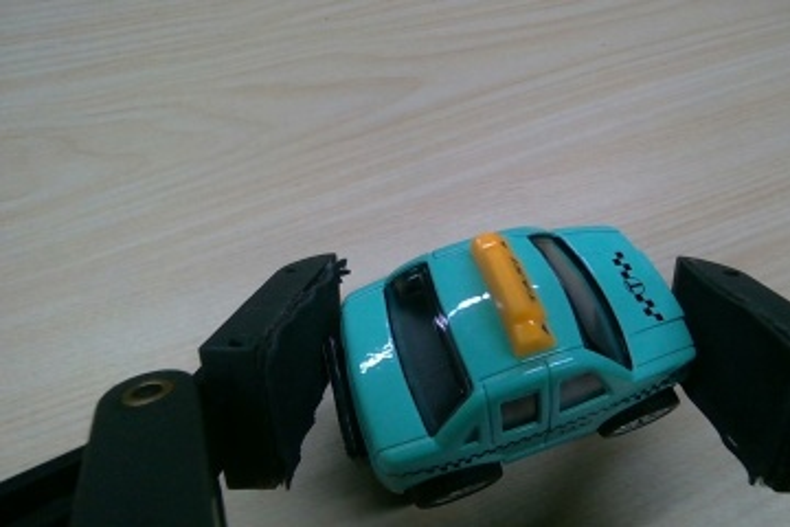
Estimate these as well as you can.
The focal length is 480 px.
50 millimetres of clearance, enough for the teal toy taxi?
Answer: yes
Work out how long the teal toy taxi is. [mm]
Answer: 57 millimetres
